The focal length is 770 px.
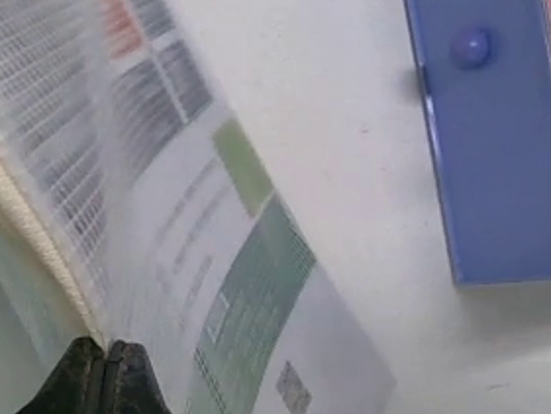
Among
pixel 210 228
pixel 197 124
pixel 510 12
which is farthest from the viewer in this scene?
pixel 510 12

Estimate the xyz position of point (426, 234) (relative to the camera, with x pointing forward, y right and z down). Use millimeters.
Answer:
(412, 75, 15)

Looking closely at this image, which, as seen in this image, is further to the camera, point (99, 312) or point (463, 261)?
point (463, 261)

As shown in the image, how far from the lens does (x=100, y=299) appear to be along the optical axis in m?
0.14

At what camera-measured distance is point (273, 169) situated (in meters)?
0.37

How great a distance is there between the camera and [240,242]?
0.31m

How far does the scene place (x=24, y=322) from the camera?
30.0 cm

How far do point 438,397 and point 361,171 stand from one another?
0.12 m

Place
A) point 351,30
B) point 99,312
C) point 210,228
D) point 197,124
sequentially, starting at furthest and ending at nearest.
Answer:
point 351,30 → point 197,124 → point 210,228 → point 99,312

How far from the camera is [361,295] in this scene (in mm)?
386

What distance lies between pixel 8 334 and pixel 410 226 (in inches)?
8.29

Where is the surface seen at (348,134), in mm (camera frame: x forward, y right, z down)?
(397, 34, -35)

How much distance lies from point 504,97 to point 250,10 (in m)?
0.12

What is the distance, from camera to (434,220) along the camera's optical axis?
41.6 cm

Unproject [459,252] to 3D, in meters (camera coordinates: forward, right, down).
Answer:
(0.413, 0.092, 0.024)

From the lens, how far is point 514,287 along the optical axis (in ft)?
1.43

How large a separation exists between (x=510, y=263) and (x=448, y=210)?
0.04m

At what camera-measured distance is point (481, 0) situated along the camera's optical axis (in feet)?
1.27

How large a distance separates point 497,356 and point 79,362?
337 mm

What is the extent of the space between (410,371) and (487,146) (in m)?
0.12

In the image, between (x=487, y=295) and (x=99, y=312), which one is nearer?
(x=99, y=312)

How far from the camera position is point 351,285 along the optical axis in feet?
1.26
